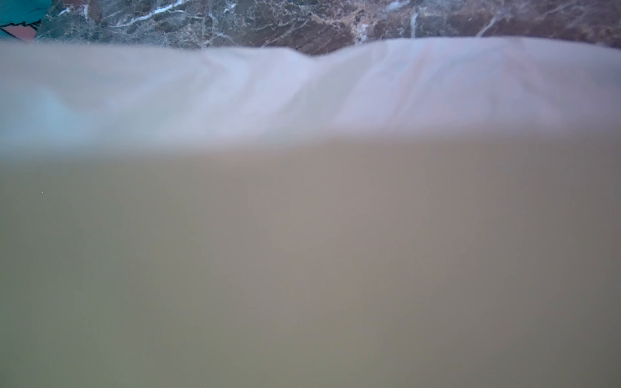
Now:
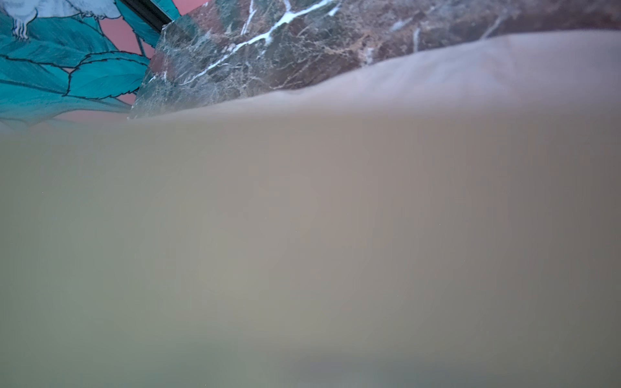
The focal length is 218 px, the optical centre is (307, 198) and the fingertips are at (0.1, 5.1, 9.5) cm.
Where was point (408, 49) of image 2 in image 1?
[405, 33]
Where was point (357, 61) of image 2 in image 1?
[350, 36]
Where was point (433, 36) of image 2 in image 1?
[431, 24]
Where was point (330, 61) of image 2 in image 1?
[319, 31]
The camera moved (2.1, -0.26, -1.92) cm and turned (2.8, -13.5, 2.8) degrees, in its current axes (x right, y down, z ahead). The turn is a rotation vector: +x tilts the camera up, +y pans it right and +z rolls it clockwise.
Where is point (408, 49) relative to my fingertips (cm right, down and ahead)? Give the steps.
In image 1: (405, 33)
Lens distortion: small
Corrected for the turn = (405, 33) rotated by (-2.8, 13.5, -2.8) degrees = (460, 21)
Parallax in x = 460 - 408 = 52 px
Pixels from centre = 460 - 307 = 153 px
Depth = (focal length * move right - pixels from centre * move ahead) / parallax = (218 * 2.1 - 153 * (-1.92)) / 52 = (457.8 - (-293.76)) / 52 = 751.56 / 52 = 14.5 cm
Right of the camera: about 6.7 cm
Down from the camera: about -9.3 cm
From the fingertips = (right, down, depth) - fingertips = (6.7, -9.3, 14.5) - (0.1, 5.1, 9.5) = (6.6, -14.4, 5.0) cm
Would the fingertips close on that exact spot? no
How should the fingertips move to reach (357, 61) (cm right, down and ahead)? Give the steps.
In image 1: (350, 36)
Lens distortion: small
Corrected for the turn = (350, 36) rotated by (-2.8, 13.5, -2.8) degrees = (396, 38)
Parallax in x = 396 - 357 = 39 px
Pixels from centre = 396 - 307 = 89 px
Depth = (focal length * move right - pixels from centre * move ahead) / parallax = (218 * 2.1 - 89 * (-1.92)) / 39 = (457.8 - (-170.88)) / 39 = 628.68 / 39 = 16.1 cm
Right of the camera: about 3.7 cm
Down from the camera: about -9.5 cm
From the fingertips = (right, down, depth) - fingertips = (3.7, -9.5, 16.1) - (0.1, 5.1, 9.5) = (3.6, -14.6, 6.6) cm
Would the fingertips close on that exact spot? no
